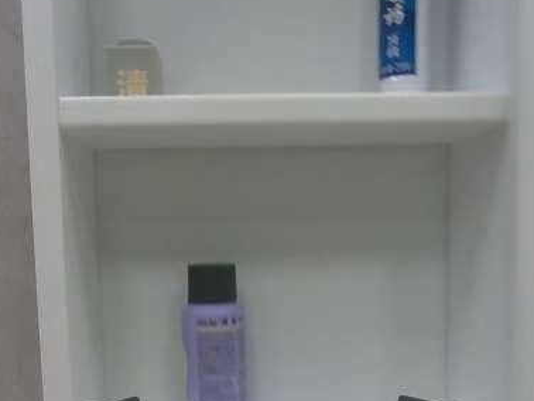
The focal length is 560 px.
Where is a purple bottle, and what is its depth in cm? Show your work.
Location: (212, 318)
Edge pixels: (187, 352), (244, 351)
Size in the image = √((244 - 187)² + (352 - 351)²) = 57 px
Real size ≈ 3.6 cm
Depth = focal length × real size / size in the image = 560 × 3.6 / 57 = 35.4 cm
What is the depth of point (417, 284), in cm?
40.4
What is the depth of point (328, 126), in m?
0.313
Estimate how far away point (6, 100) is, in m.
0.351
